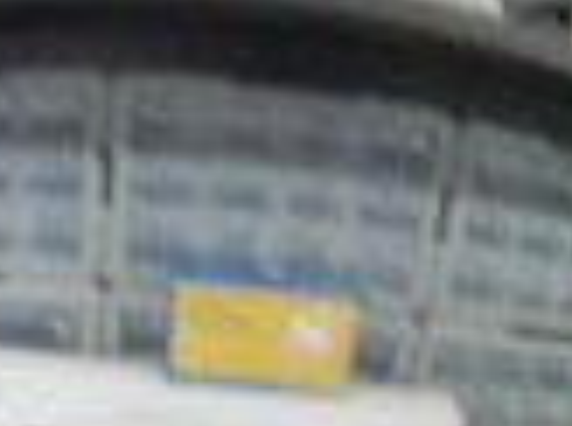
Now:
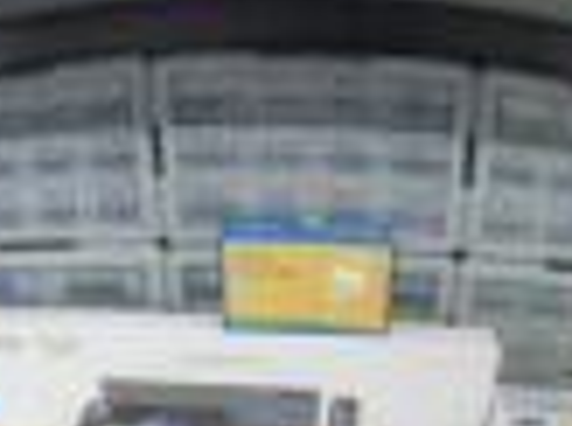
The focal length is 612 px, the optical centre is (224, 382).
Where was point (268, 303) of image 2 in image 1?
[218, 356]
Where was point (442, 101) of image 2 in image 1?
[421, 150]
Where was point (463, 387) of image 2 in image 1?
out of view
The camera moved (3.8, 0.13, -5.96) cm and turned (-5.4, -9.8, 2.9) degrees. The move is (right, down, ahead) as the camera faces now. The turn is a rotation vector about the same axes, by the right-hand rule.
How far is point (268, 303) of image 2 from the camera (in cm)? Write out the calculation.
Match in image 1: (218, 356)
Lens distortion: small
Corrected for the turn = (218, 356) rotated by (5.4, 9.8, -2.9) degrees = (321, 295)
Disparity in x = 321 - 268 = 53 px
Pixels from centre = 321 - 224 = 97 px
Depth = (focal length × move right - pixels from centre × move ahead) / disparity = (612 × 3.8 - 97 × (-5.96)) / 53 = (2325.6 - (-578.12)) / 53 = 2903.72 / 53 = 54.8 cm
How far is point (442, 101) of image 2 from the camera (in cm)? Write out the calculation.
Match in image 1: (421, 150)
Lens distortion: too large to triangulate
Depth by eye ≈ 47.0 cm
